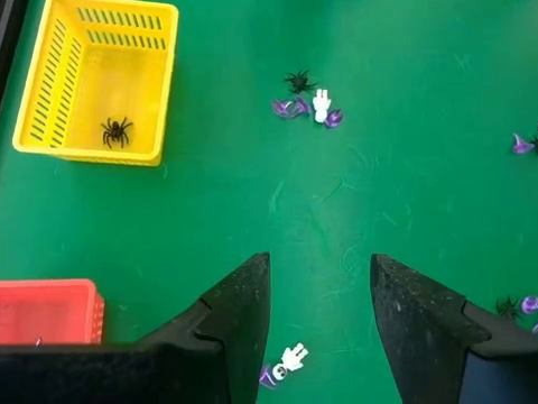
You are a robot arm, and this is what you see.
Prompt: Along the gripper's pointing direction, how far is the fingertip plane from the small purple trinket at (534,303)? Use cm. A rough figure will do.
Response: 21 cm

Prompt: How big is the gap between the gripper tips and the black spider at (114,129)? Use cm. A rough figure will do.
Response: 31 cm

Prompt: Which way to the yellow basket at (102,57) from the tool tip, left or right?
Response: left

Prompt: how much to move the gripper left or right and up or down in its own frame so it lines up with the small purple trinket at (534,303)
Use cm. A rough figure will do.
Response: 24 cm right, 16 cm down

